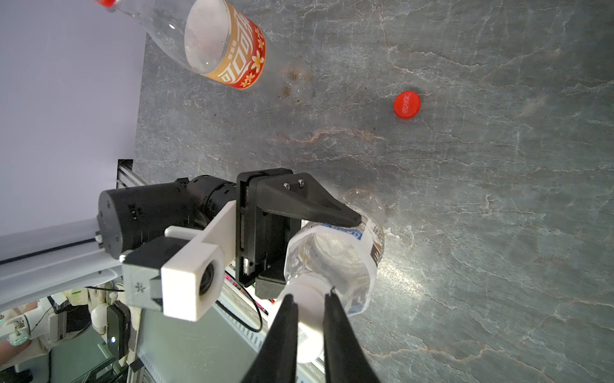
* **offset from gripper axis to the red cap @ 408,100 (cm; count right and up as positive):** +11.4, +5.9
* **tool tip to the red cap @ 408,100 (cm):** 24.3
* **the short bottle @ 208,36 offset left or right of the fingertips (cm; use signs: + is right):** -8.3
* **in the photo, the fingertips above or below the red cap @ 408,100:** below
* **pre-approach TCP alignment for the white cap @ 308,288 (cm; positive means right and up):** -0.1, +0.2
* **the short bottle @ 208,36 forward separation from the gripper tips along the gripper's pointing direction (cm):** 14.1
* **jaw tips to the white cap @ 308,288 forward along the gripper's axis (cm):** 0.8
